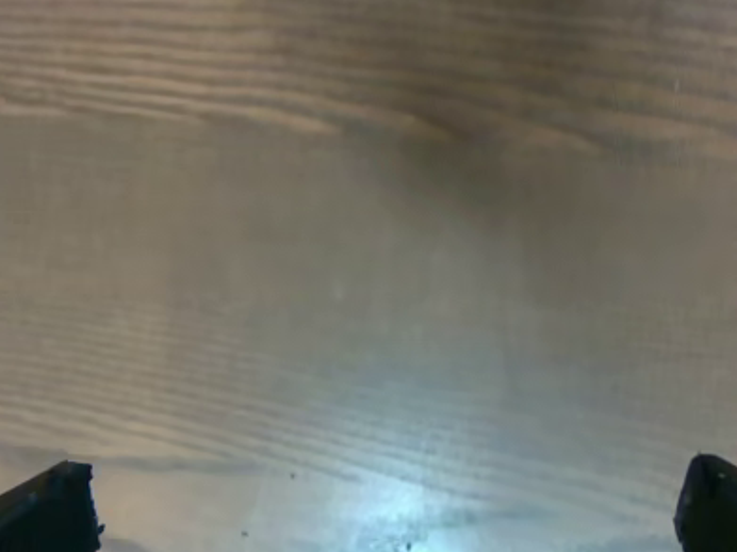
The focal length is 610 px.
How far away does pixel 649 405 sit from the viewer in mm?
293

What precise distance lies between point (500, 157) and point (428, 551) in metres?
0.203

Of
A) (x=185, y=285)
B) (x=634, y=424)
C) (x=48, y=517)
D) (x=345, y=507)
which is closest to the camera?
(x=48, y=517)

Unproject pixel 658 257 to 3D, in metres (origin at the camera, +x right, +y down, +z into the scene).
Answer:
(0.142, -0.009, 0.296)

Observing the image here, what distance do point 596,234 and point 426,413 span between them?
0.123 m

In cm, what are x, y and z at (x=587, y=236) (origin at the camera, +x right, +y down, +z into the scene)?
(10.8, -2.0, 30.3)

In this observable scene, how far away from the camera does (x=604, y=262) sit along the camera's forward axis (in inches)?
11.83

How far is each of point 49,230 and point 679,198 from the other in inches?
13.38

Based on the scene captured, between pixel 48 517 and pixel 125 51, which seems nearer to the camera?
pixel 48 517

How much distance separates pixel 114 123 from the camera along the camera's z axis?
349mm

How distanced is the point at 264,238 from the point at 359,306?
0.063 metres

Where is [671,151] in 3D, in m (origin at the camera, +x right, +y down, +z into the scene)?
(0.149, -0.061, 0.298)

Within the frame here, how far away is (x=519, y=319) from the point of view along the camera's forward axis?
0.306m

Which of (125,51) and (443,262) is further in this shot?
(125,51)

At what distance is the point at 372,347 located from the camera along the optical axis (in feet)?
1.040

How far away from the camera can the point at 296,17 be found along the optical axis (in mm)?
334

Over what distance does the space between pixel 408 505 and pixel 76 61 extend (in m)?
0.311

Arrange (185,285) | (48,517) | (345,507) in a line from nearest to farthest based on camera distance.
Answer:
1. (48,517)
2. (345,507)
3. (185,285)

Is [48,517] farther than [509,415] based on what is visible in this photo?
No

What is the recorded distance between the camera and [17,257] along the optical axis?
0.354m

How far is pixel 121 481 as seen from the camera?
13.23 inches

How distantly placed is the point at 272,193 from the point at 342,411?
0.400 ft

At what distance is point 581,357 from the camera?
30.0cm
